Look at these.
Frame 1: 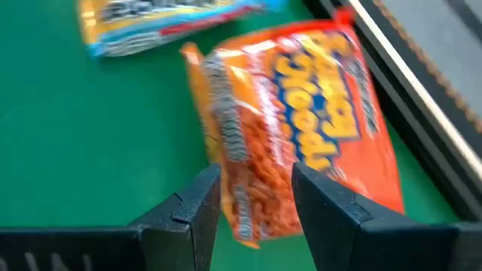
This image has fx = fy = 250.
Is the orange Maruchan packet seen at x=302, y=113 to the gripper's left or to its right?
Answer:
Right, as far as I can tell.
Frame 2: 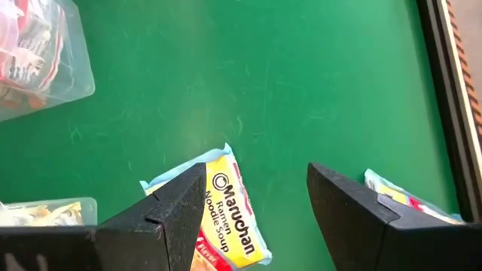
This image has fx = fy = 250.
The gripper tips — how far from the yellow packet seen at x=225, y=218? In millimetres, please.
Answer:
183 millimetres away.
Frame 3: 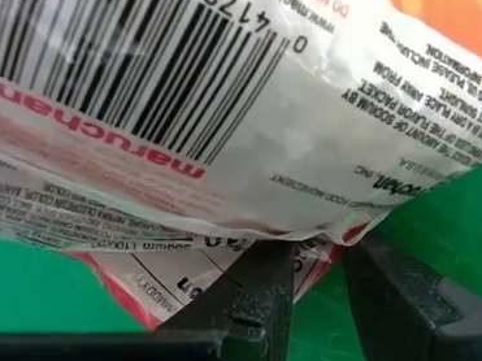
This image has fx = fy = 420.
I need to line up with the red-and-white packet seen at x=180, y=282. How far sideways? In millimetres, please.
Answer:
34 millimetres left to line up with the red-and-white packet seen at x=180, y=282.
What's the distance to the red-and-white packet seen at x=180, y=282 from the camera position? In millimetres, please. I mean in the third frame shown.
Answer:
Looks like 95 millimetres.
